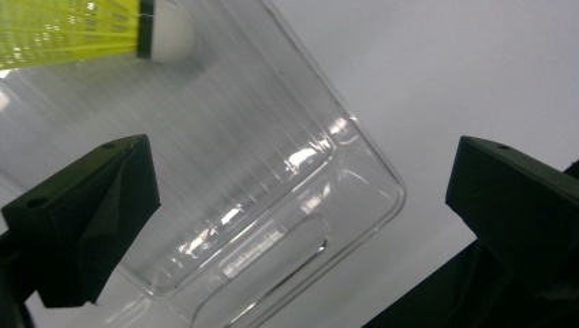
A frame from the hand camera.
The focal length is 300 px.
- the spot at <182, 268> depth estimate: 18.9 cm
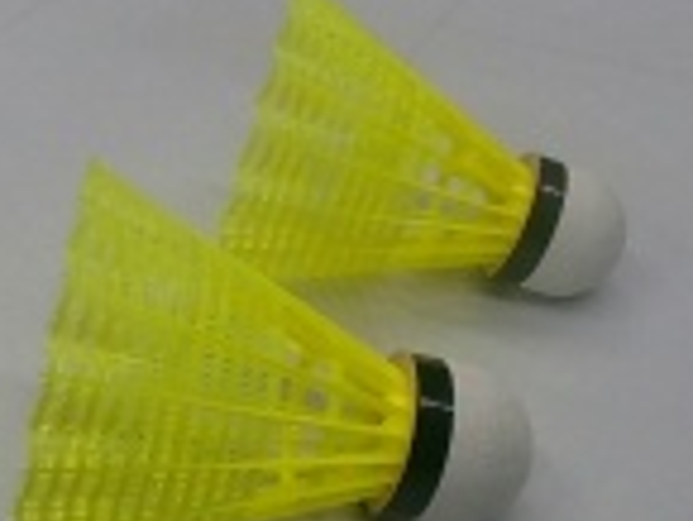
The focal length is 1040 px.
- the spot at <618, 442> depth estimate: 19.3 cm
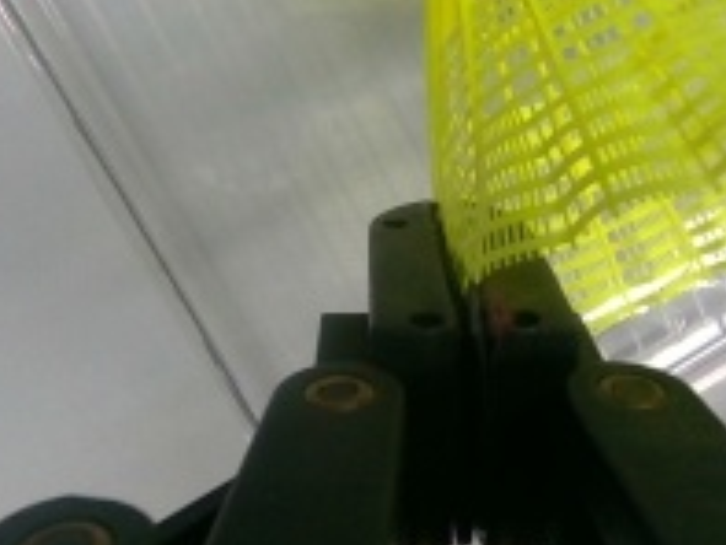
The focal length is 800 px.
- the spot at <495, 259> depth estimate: 9.8 cm
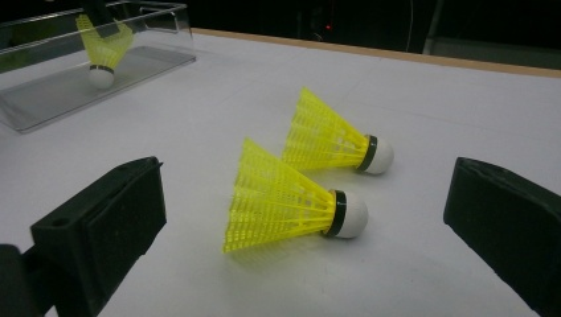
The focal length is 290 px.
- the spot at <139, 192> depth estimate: 7.5 cm
